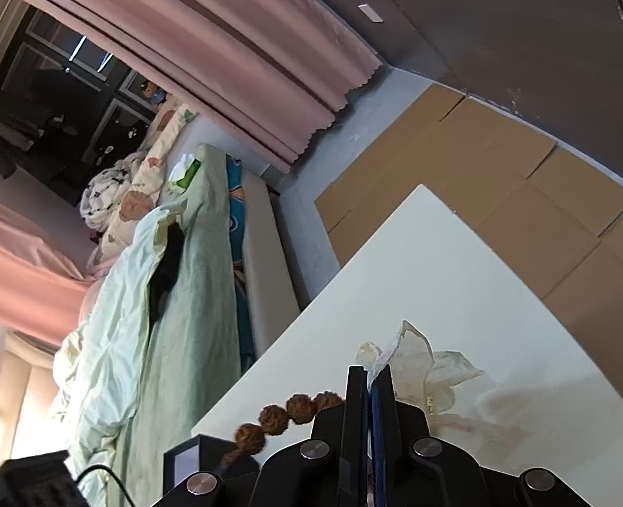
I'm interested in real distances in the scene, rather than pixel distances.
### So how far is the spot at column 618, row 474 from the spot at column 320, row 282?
About 43.1 in.

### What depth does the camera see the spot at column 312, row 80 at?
About 59.1 in.

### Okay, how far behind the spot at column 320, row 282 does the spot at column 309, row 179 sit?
About 17.2 in.

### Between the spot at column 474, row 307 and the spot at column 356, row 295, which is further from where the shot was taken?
The spot at column 356, row 295.

